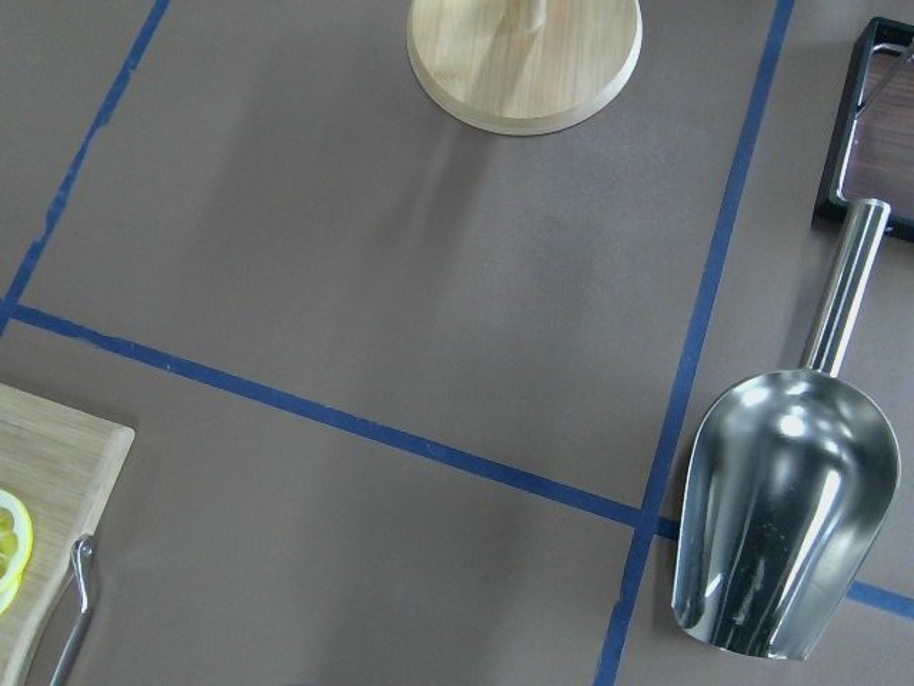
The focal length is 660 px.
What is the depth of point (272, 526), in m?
0.37
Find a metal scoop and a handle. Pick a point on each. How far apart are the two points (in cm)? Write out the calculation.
Metal scoop: pixel (791, 482), depth ≈ 32.9 cm
Handle: pixel (867, 215), depth ≈ 32.7 cm
Gap across the image ≈ 13.8 cm
Depth gap = 32.9 - 32.7 = 0.2 cm
Distance = sqrt(gap across the image^2 + depth gap^2) = sqrt(13.8^2 + 0.2^2) = 13.8 cm
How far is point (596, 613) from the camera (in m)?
0.35
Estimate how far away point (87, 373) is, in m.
0.39
